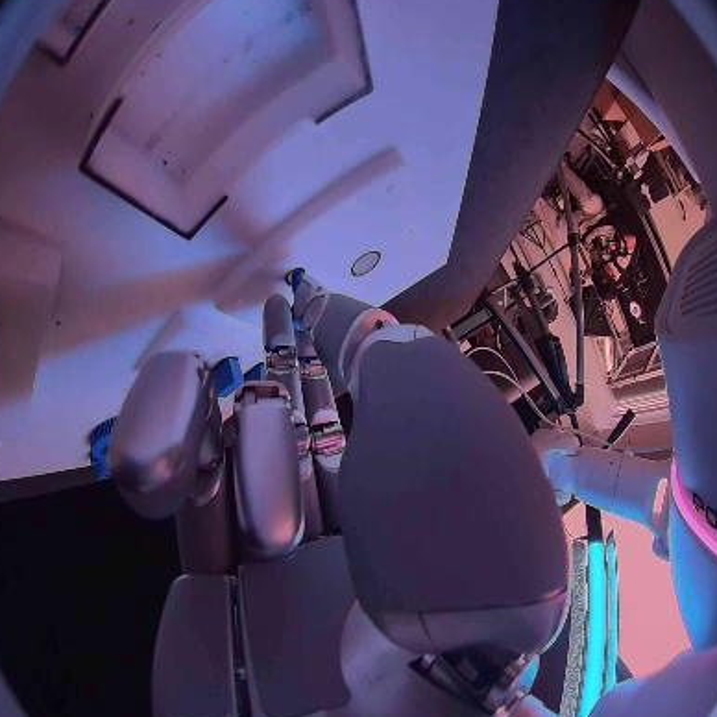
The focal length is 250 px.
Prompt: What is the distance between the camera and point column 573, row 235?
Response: 18.4 inches from the camera.

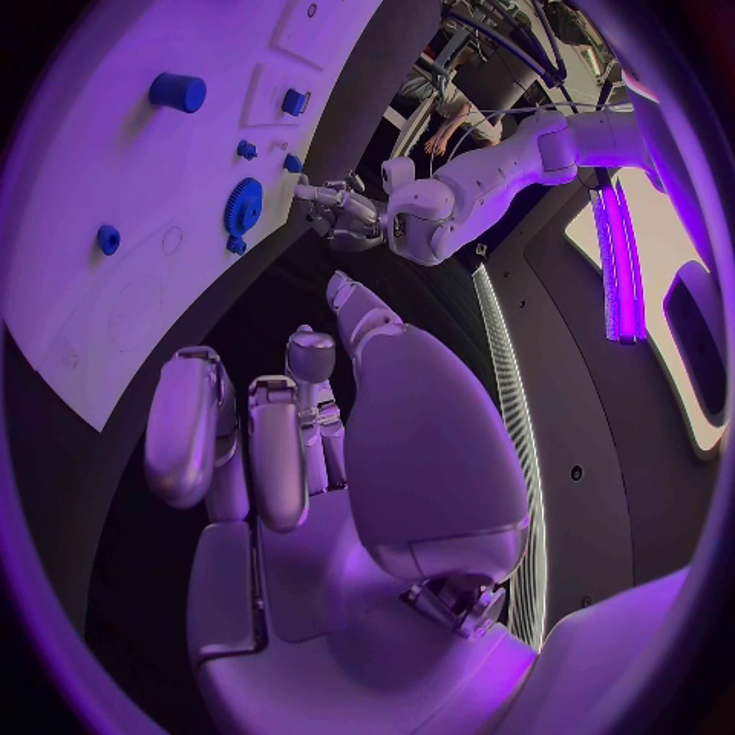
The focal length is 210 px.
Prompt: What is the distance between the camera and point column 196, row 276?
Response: 7.4 inches from the camera.

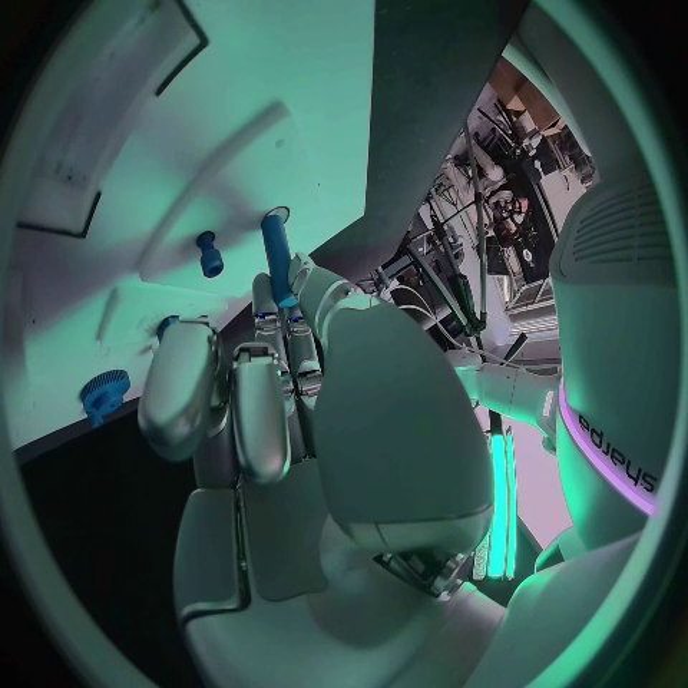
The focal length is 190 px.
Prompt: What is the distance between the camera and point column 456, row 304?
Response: 22.2 inches from the camera.

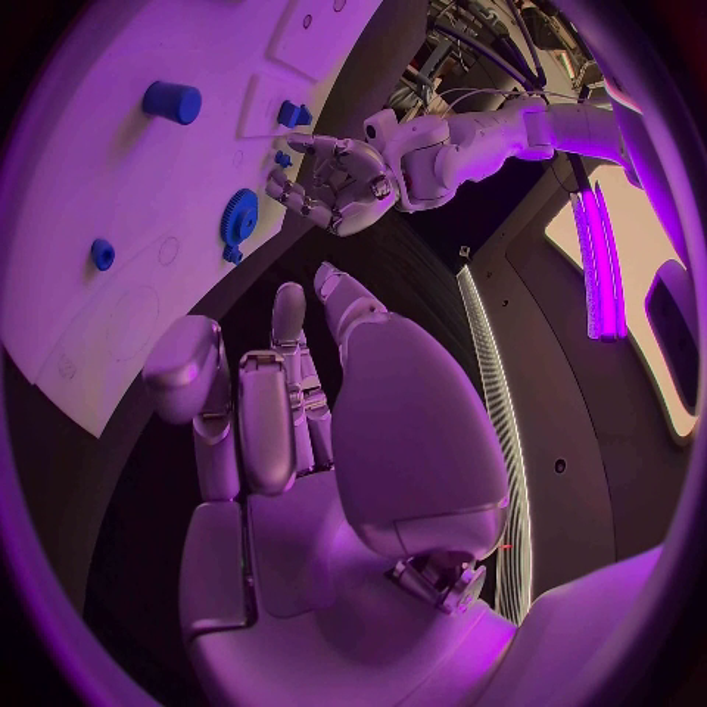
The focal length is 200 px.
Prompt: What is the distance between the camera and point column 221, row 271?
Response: 9.4 inches from the camera.

